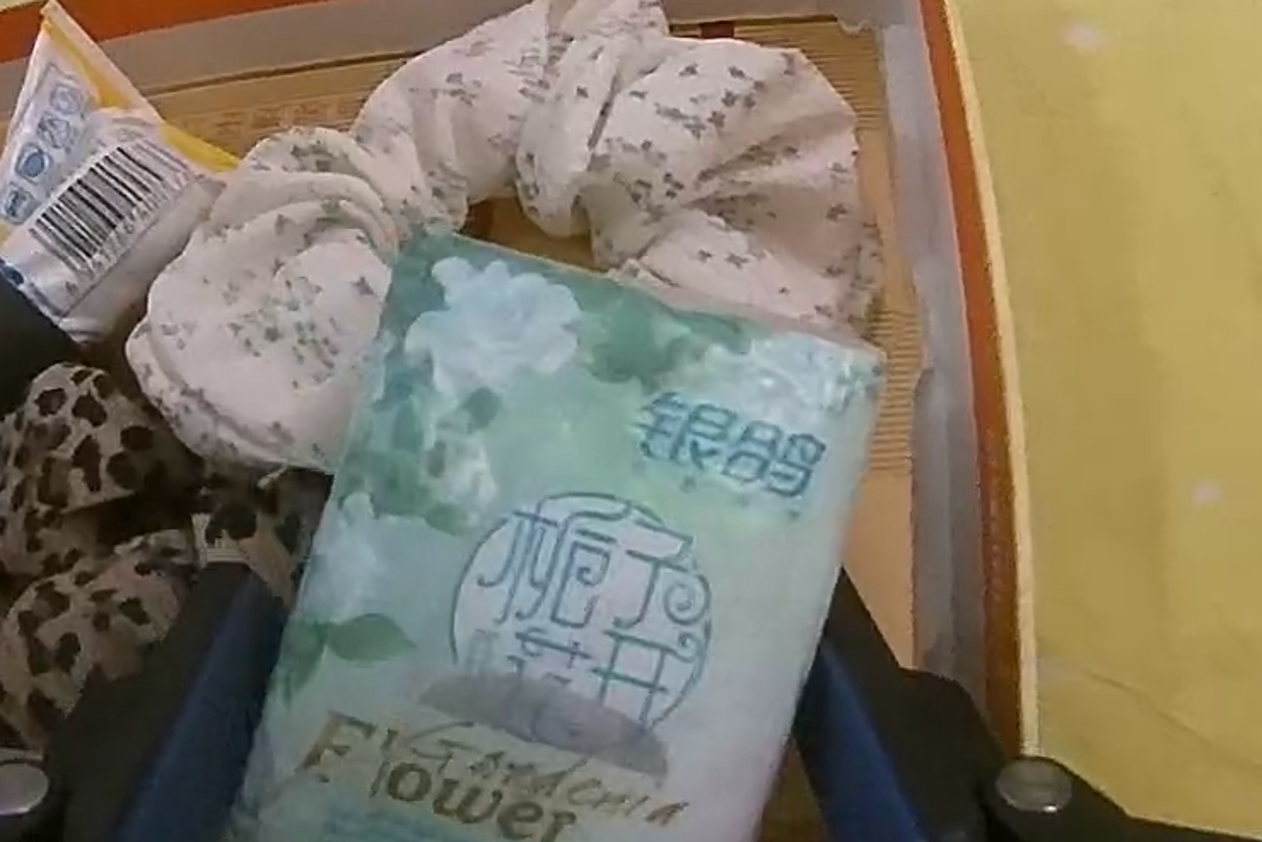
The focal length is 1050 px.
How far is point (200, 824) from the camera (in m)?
0.08
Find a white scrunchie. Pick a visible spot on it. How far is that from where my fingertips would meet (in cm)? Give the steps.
Where the fingertips would meet: at (539, 590), depth ≈ 12.9 cm
White scrunchie: at (709, 161), depth ≈ 14.1 cm
Ahead = object depth - fingertip depth = 14.1 - 12.9 = 1.2 cm
Right of the fingertips ≈ 2.3 cm
Down from the fingertips ≈ -5.6 cm
Straight-line distance = √(ahead² + right² + down²) = √(1.2² + 2.3² + (-5.6)²) = 6.2 cm
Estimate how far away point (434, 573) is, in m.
0.10
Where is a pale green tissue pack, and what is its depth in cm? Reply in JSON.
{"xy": [547, 646], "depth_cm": 9.5}
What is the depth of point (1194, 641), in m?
0.12
